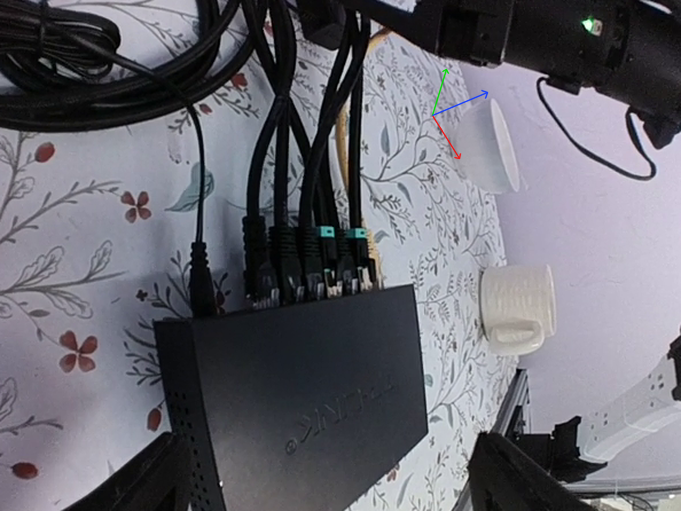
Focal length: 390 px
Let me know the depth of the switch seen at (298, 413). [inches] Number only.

5.6

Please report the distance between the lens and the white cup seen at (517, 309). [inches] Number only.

16.2

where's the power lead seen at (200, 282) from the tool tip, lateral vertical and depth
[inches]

left 1.8 / up 0.9 / forward 2.0

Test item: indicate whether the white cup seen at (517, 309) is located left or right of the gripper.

right

